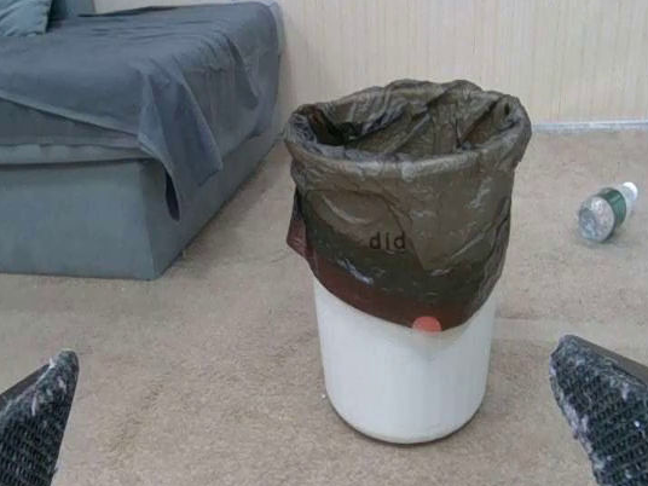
camera range to the point at (x=265, y=180): 137.9 cm.
camera range to the point at (x=357, y=434): 67.8 cm.
camera range to the point at (x=178, y=239): 107.6 cm.
camera range to the point at (x=481, y=59): 158.1 cm.
camera range to the point at (x=450, y=219): 57.5 cm.
camera range to the point at (x=122, y=256): 101.3 cm.
the point at (x=246, y=235) depth: 113.0 cm.
